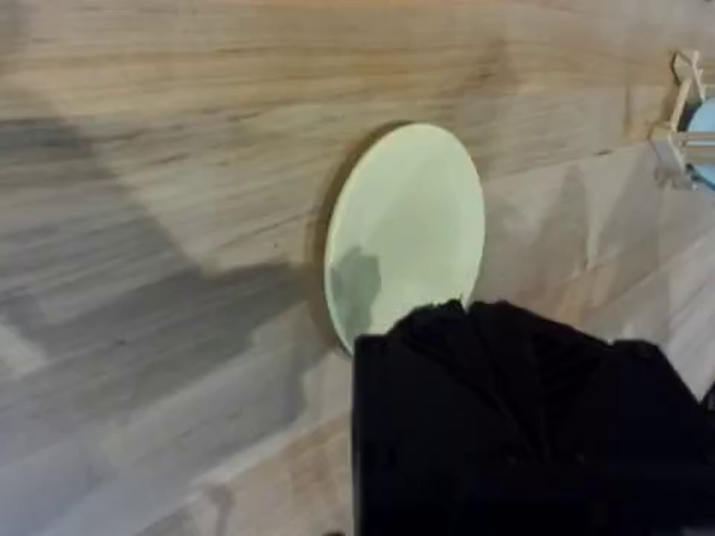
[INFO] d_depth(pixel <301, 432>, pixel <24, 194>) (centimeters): 9
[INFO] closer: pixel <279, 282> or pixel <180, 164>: pixel <180, 164>
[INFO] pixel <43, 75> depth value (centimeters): 14
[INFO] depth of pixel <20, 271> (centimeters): 14
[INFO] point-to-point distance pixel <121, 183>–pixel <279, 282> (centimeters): 7
